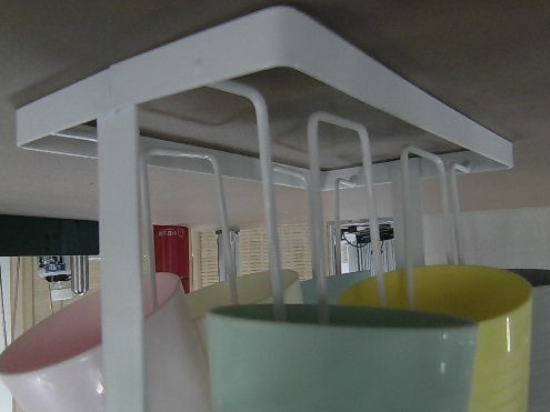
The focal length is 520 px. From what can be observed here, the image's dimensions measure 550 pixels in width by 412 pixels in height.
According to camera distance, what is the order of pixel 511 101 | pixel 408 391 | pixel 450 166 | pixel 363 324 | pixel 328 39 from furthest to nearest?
pixel 450 166
pixel 511 101
pixel 363 324
pixel 328 39
pixel 408 391

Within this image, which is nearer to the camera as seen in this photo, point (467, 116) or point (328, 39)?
point (328, 39)

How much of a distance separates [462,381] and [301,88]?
114 millimetres

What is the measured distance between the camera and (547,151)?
1.098 feet

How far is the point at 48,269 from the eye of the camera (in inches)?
30.60

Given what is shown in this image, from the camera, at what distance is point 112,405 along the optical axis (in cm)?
15.2

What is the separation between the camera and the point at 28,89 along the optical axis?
6.98 inches

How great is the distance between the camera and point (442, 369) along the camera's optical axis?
0.118 meters

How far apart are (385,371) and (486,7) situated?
0.307 ft

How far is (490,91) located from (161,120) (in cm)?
13.4

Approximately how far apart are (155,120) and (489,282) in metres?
0.159

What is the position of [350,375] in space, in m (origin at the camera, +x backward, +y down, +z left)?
(-0.113, 0.038, -0.017)

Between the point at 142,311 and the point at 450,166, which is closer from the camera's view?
the point at 142,311

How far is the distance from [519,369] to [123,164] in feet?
0.500

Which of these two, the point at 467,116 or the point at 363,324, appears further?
the point at 467,116

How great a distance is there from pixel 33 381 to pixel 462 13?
173 mm

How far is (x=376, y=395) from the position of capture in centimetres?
11.4

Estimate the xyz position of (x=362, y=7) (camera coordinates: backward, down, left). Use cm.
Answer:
(-13.0, -4.9, -2.2)

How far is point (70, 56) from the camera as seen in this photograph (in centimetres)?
15.1

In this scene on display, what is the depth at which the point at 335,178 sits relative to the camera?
0.374 meters

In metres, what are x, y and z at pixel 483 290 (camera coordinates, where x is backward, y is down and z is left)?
(-0.221, 0.036, -0.089)

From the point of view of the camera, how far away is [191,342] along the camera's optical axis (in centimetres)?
20.0

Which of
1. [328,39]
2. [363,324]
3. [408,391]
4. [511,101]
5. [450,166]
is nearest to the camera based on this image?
[408,391]
